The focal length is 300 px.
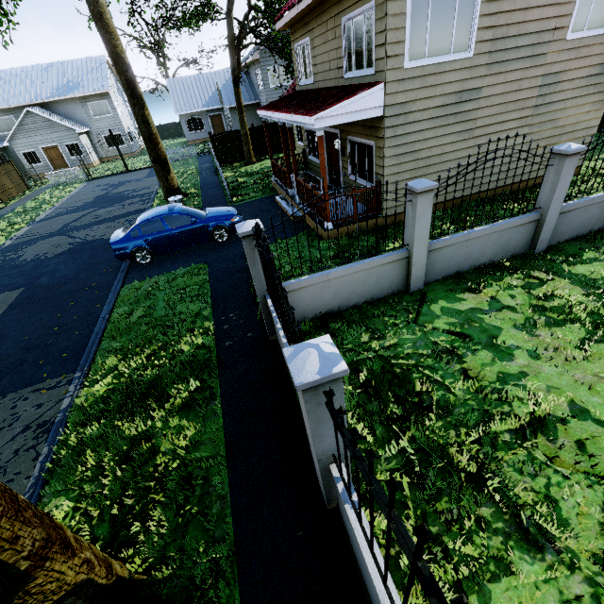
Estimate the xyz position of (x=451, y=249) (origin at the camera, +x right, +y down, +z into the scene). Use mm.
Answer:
(3309, -1159, 6680)

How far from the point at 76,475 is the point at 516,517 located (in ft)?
19.7

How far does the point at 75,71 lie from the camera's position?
105 feet

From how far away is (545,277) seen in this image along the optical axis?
656cm

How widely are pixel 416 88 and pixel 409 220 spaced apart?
4454 millimetres

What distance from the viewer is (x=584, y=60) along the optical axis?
884cm

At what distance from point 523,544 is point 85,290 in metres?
11.8

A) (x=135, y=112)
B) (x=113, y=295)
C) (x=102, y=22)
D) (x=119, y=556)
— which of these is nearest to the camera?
(x=119, y=556)

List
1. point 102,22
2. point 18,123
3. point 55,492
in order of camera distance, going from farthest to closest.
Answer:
point 18,123, point 102,22, point 55,492

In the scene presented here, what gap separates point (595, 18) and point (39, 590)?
1558cm

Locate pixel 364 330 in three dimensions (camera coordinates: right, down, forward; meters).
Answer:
(1.27, 0.58, 6.09)

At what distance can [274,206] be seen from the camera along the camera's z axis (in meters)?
13.2

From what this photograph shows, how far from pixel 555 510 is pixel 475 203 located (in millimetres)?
9381

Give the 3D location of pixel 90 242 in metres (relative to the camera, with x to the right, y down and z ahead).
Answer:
(-9.47, -2.68, 13.50)

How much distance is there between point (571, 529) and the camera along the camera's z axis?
10.3 feet

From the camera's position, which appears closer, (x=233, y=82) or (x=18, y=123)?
(x=233, y=82)

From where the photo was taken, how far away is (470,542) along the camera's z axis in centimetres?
324

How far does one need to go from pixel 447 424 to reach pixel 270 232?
8555 mm

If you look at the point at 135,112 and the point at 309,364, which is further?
the point at 135,112

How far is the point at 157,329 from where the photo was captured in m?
7.11

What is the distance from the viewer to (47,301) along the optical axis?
9.48m

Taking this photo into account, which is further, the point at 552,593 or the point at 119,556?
the point at 119,556

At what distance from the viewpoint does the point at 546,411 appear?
4.10 metres
